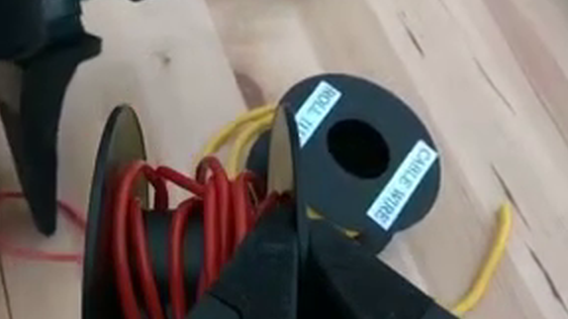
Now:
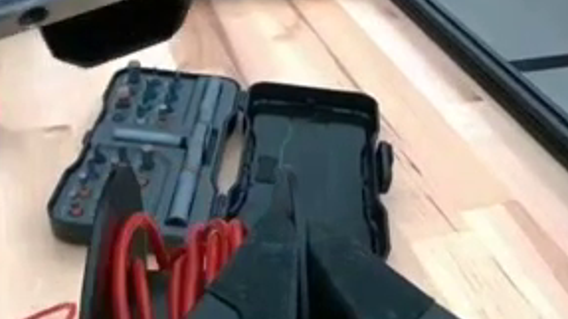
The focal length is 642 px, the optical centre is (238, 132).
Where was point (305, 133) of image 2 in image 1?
out of view
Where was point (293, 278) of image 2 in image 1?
on the gripper
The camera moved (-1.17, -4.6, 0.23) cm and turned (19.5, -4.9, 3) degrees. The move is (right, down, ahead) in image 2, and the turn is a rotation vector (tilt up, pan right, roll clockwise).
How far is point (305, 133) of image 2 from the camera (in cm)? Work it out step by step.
Match in image 1: out of view, so can't triangulate
Depth by eye: about 43.9 cm
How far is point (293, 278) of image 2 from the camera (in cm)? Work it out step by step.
Match in image 1: it moves with the camera, so can't triangulate
Depth by eye: about 8.0 cm
